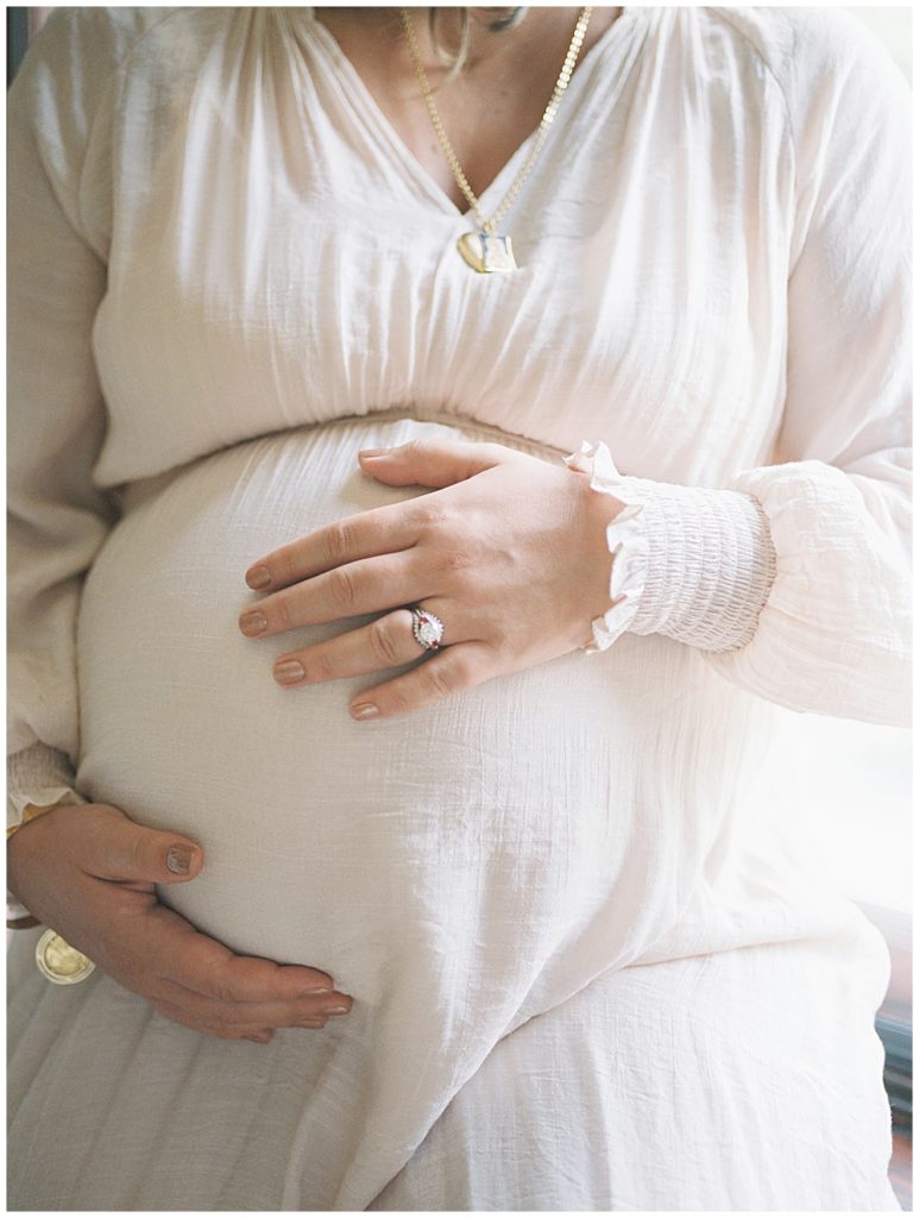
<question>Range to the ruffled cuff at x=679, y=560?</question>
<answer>It's roughly 71.9cm from the lens.</answer>
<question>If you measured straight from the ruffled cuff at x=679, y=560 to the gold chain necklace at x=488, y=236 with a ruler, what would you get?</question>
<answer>Somewhere around 19.0cm.</answer>
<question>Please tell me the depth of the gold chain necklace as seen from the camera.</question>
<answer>Around 77.8cm.</answer>
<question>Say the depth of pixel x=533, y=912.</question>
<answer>About 70.9cm.</answer>
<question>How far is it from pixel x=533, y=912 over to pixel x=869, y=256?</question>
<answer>Approximately 34.7cm.</answer>
